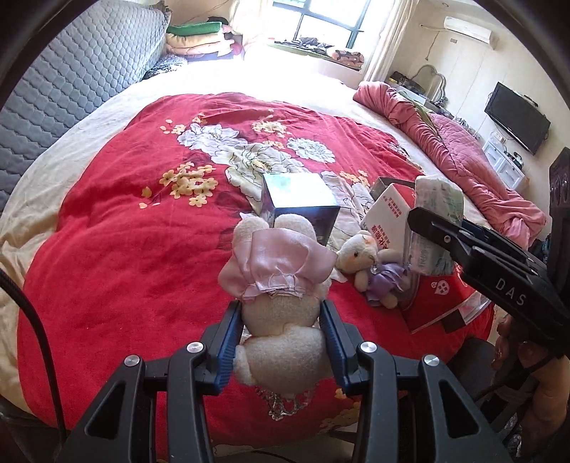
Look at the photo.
How far off is the red floral bedspread near [125, 232] from whoever took this picture?
A: 0.128 meters
B: 0.205 meters
Answer: B: 0.205 meters
How much more distant than the pink dress near [281, 285] is point [118, 235]?
A: 0.097 meters
B: 0.152 meters
Answer: A: 0.097 meters
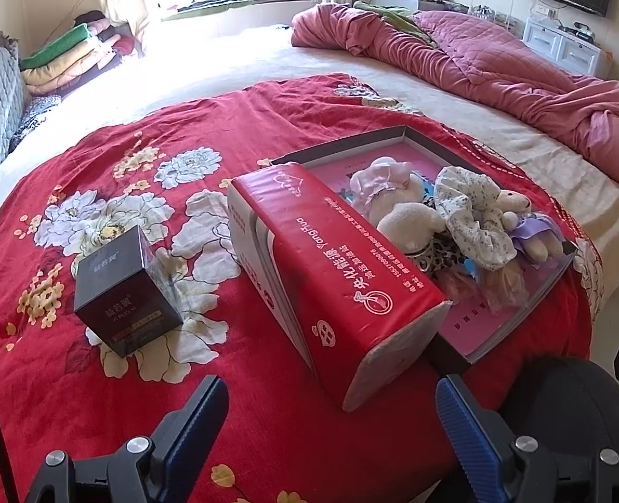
How far off is the tray near [501, 332] from whoever took this picture?
A: 0.387 meters
B: 0.217 meters
Answer: B: 0.217 meters
How much more distant than the red tissue pack near [338, 289] is point [387, 48]?
A: 0.319 meters
B: 0.650 meters
Answer: B: 0.650 meters
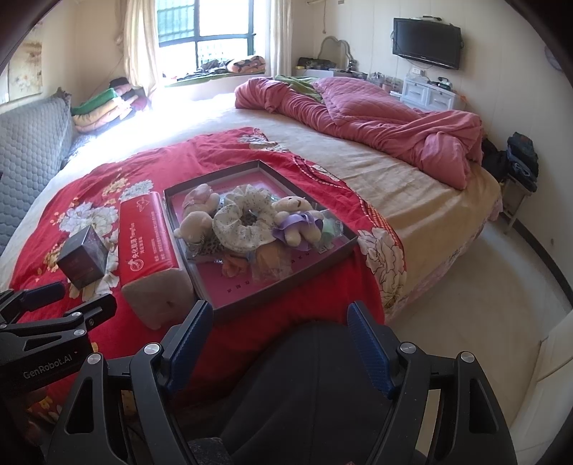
How far off is the purple dress near [296, 219] from whoever took this picture?
A: 0.406 meters
B: 0.264 meters
Answer: B: 0.264 meters
How much more distant than the red floral blanket near [322, 286] is the pink quilt near [376, 118]?
A: 0.237 meters
B: 0.150 meters
C: 0.375 meters
D: 0.592 meters
Answer: C: 0.375 meters
